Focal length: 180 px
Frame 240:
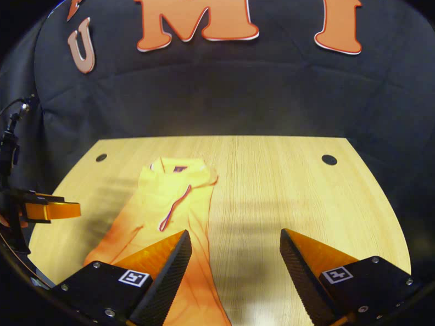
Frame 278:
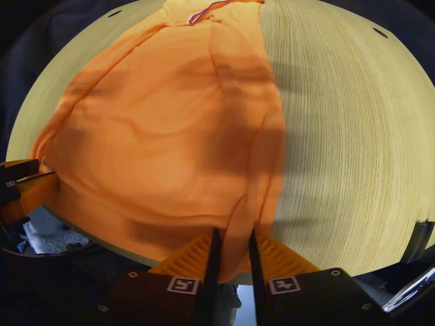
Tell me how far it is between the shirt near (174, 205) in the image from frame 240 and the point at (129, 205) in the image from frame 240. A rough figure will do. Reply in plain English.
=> The point at (129, 205) in the image from frame 240 lies at a distance from the shirt near (174, 205) in the image from frame 240 of about 14 centimetres.
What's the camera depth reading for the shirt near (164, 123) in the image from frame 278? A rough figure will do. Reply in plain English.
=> From where the picture was taken, the shirt near (164, 123) in the image from frame 278 is about 16 centimetres away.
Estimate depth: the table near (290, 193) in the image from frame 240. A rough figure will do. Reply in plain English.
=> The range from the camera to the table near (290, 193) in the image from frame 240 is 41 centimetres.
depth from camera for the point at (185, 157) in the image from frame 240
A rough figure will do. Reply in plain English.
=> As far as I can tell, the point at (185, 157) in the image from frame 240 is 59 centimetres from the camera.
